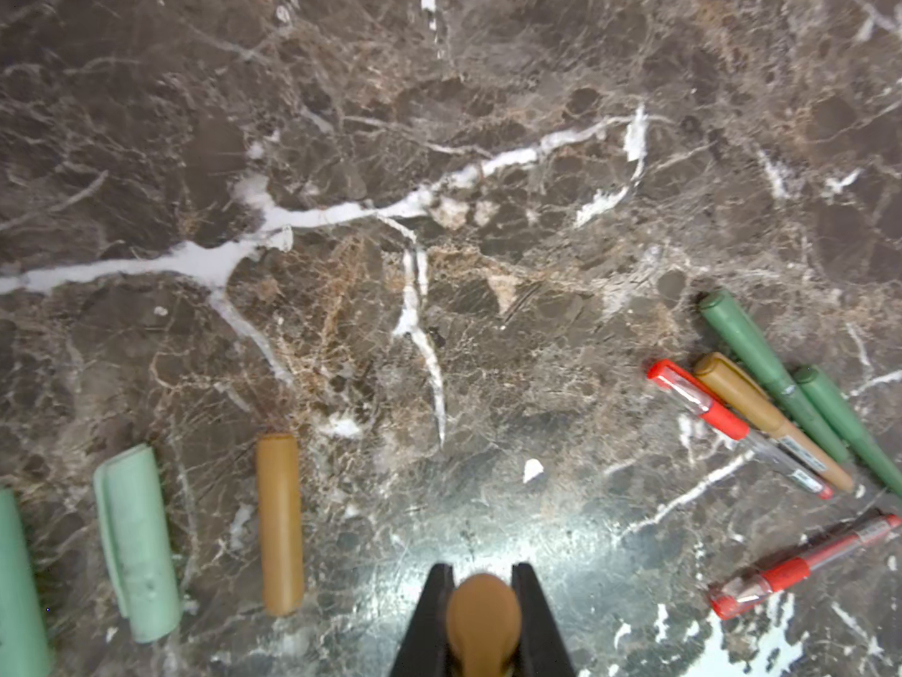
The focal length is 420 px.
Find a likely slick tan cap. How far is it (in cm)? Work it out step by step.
Position in the image: (483, 621)
Edge pixels: (449, 647), (518, 647)
Size in pixels = 518 - 449 = 69 px
Physical size ~ 1.1 cm
Depth = focal length * physical size / size in pixels = 420 * 1.1 / 69 = 6.7 cm
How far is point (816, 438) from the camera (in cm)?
23.0
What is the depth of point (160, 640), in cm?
14.5
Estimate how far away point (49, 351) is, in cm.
12.6
